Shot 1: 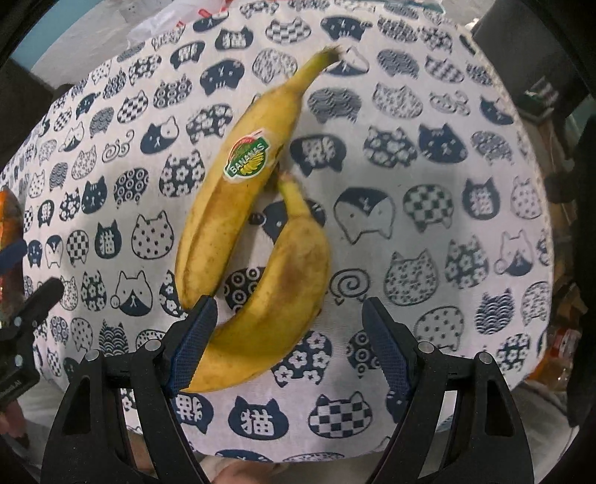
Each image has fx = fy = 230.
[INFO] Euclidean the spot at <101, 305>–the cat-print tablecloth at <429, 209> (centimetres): 27.3
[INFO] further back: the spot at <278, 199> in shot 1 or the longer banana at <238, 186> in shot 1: spot at <278, 199> in shot 1
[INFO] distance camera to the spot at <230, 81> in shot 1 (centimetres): 15.5
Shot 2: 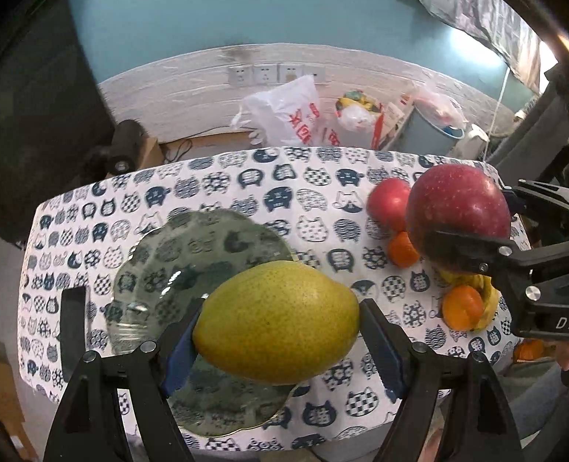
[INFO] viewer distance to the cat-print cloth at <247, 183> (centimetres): 31.7
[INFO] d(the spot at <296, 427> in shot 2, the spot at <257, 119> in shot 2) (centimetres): 75.2
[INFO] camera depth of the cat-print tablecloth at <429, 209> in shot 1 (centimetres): 13.5
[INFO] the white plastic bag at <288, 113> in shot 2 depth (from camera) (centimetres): 63.8
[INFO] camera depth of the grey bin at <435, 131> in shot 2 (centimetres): 62.3
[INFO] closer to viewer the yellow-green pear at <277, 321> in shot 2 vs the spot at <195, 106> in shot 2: yellow-green pear at <277, 321> in shot 2
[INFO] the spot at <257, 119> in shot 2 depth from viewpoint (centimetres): 65.9
